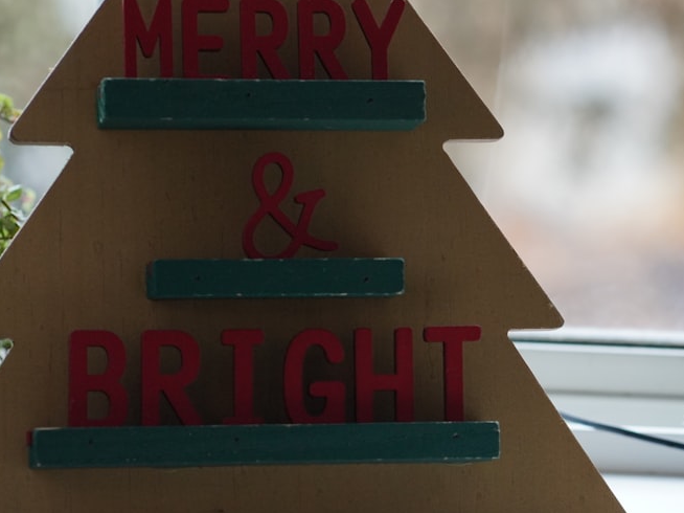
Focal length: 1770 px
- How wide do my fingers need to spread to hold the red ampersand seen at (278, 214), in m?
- 0.04 m
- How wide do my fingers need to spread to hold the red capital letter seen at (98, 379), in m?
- 0.02 m
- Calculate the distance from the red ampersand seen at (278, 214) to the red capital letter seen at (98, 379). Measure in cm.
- 10 cm
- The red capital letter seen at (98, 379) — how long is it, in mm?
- 37 mm
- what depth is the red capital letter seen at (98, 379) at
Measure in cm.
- 70 cm
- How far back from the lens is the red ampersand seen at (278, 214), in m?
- 0.71 m
